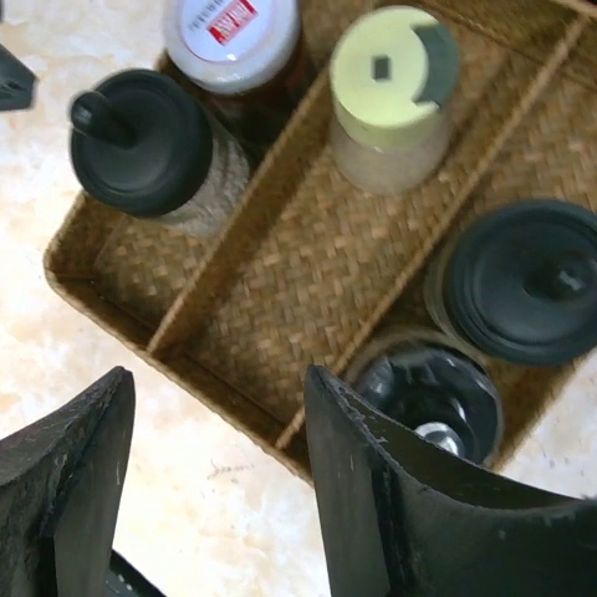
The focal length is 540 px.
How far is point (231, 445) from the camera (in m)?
0.34
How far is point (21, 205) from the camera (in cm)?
37.7
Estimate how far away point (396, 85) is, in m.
0.21
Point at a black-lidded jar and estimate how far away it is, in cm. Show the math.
Pixel: (161, 164)
Endpoints: (129, 214), (183, 89)
Size in the image = √((183 - 129)² + (214 - 89)²) = 136 px
Real size ≈ 5.8 cm
Distance = focal length · real size / size in the image = 540 · 5.8 / 136 = 23.0 cm
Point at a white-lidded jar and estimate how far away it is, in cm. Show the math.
Pixel: (396, 59)
Endpoints: (333, 100), (449, 100)
Size in the image = 449 - 333 = 116 px
Real size ≈ 4.4 cm
Distance = focal length · real size / size in the image = 540 · 4.4 / 116 = 20.5 cm
